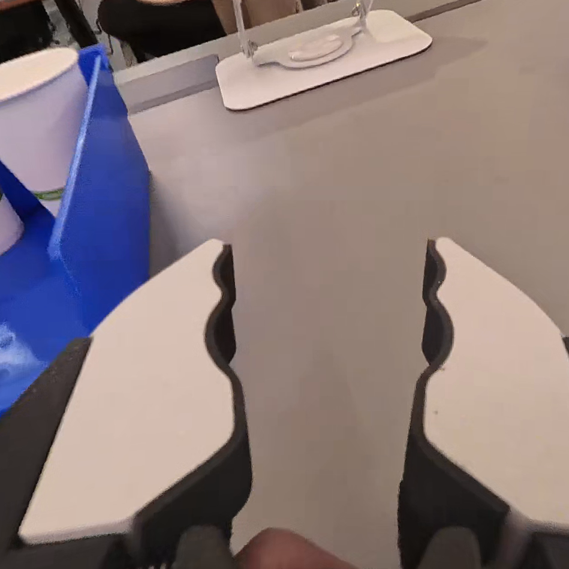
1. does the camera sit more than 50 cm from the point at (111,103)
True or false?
False.
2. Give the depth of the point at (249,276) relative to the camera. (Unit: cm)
30.5 cm from the camera.
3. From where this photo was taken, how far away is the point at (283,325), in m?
0.267 m, roughly.
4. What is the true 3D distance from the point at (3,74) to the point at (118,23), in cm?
About 179.0 cm apart.
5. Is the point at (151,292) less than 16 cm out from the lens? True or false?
True.
